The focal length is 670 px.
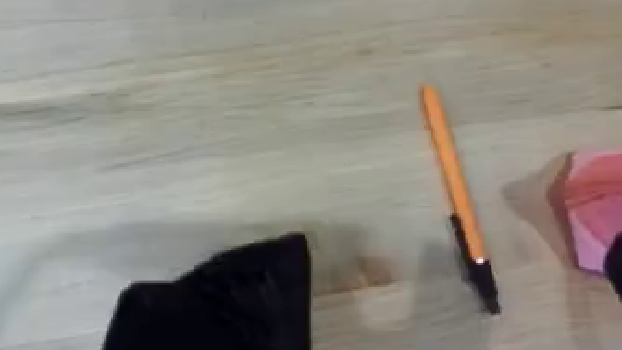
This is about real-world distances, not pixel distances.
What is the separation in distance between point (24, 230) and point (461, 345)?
264mm

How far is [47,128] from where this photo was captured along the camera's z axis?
39.0 centimetres

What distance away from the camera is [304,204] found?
405 mm

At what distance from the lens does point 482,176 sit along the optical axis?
426 mm

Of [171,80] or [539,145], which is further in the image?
[539,145]

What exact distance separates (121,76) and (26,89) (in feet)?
0.176

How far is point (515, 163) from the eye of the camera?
431 mm

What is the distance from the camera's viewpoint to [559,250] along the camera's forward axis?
42.5 centimetres

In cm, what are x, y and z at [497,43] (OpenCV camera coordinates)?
(12.1, -8.5, 44.4)

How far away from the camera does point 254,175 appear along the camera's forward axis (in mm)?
404

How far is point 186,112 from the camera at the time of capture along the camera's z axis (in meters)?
0.404

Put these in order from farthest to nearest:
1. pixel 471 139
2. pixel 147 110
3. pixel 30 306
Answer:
pixel 471 139 > pixel 147 110 > pixel 30 306

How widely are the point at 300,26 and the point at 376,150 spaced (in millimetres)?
91

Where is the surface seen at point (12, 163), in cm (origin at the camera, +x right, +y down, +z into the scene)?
(-17.0, -0.6, 38.3)

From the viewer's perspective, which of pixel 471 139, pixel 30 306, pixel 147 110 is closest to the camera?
pixel 30 306

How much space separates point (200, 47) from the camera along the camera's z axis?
412mm

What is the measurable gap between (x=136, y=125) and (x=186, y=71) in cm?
4.4

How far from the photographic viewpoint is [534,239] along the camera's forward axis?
423 mm

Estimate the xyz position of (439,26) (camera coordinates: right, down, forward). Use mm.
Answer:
(83, -95, 439)

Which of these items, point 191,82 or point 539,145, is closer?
point 191,82

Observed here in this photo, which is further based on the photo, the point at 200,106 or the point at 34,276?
the point at 200,106

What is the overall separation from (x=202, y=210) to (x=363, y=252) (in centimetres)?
10.0

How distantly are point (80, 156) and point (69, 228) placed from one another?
0.138ft
